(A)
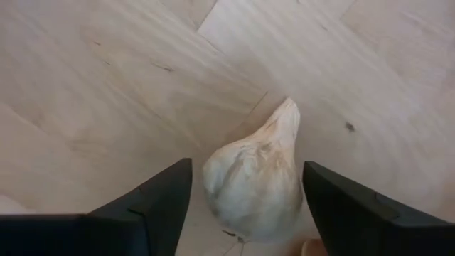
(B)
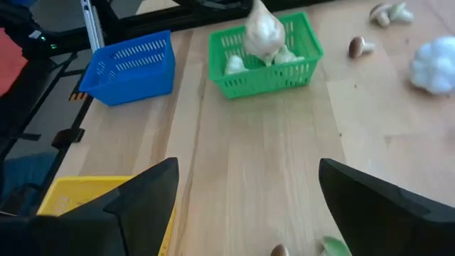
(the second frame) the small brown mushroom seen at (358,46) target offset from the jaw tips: Right by 18 cm; up by 5 cm; forward by 26 cm.
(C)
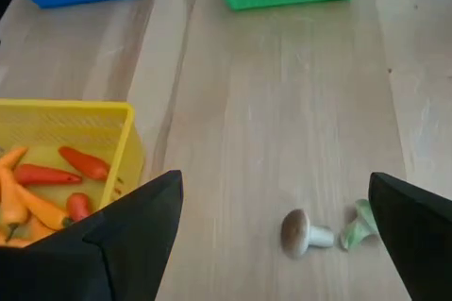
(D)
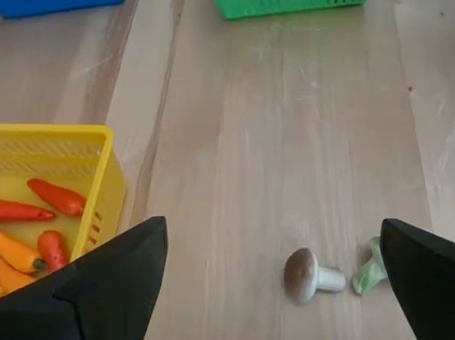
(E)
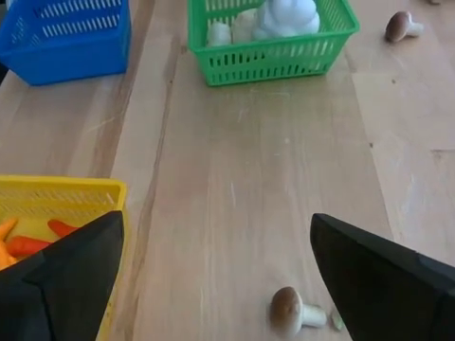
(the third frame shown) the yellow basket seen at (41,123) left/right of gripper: Left.
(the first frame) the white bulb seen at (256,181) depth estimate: 10 cm.
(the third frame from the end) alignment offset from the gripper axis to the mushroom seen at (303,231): Right by 2 cm; down by 7 cm.
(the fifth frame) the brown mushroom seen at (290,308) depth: 19 cm.
